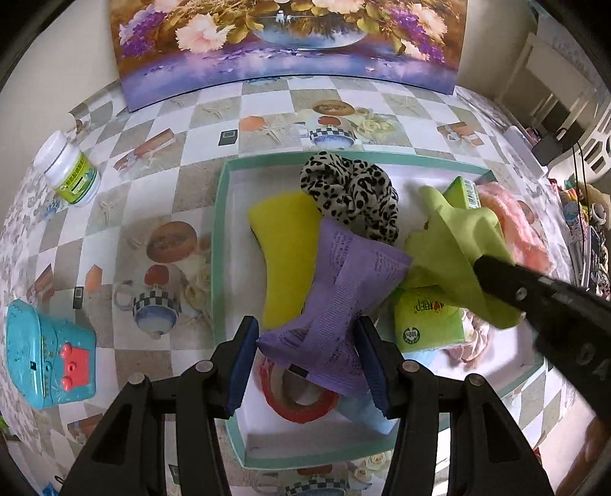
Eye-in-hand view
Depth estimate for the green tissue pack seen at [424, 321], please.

13.0 centimeters

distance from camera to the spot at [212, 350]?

15.7 centimeters

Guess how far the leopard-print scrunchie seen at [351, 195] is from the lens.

13.7 centimeters

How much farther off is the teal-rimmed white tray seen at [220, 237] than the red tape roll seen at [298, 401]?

3.5 centimeters

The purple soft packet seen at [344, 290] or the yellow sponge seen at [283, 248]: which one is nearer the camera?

The purple soft packet

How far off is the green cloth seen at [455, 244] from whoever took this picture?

10.3 centimeters

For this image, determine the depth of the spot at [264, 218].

15.5 centimeters

